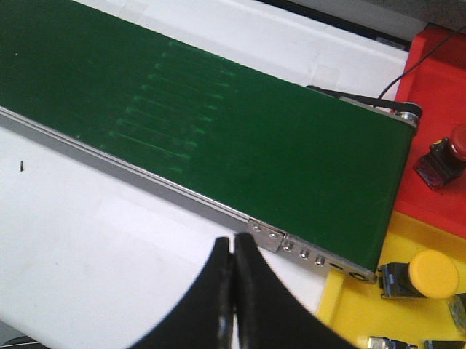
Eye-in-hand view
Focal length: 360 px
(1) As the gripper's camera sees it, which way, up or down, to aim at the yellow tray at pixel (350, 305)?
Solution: Down, as the camera sees it.
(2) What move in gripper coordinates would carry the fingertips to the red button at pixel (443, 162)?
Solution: Shift 20.9 centimetres to the right, 5.0 centimetres down and 23.4 centimetres forward.
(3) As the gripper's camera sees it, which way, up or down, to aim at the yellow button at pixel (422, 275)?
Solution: Down, as the camera sees it.
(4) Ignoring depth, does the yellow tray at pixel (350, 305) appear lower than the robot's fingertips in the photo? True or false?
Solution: True.
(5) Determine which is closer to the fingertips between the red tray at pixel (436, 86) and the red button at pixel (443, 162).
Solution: That's the red button.
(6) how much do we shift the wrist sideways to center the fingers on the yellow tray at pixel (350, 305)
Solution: Probably 11.1 centimetres to the right.
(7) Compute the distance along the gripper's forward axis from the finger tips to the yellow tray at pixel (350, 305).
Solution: Approx. 17.2 centimetres.
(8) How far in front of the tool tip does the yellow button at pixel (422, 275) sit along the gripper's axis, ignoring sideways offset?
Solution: About 13.0 centimetres, forward only.
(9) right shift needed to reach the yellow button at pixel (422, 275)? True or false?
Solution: true
